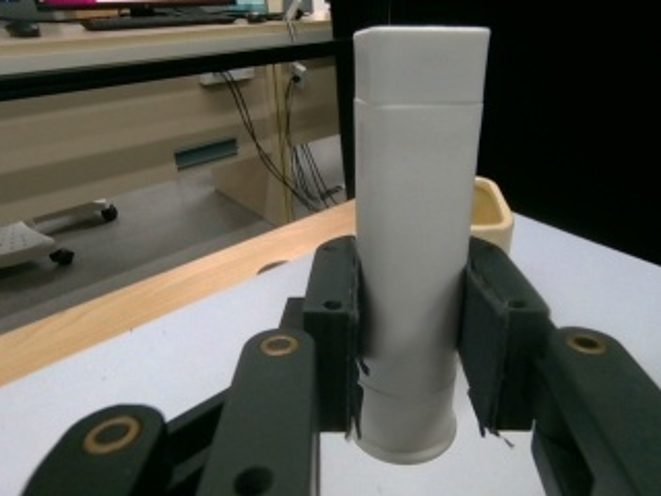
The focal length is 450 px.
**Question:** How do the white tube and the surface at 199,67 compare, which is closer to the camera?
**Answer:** The white tube

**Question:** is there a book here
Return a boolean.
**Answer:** False

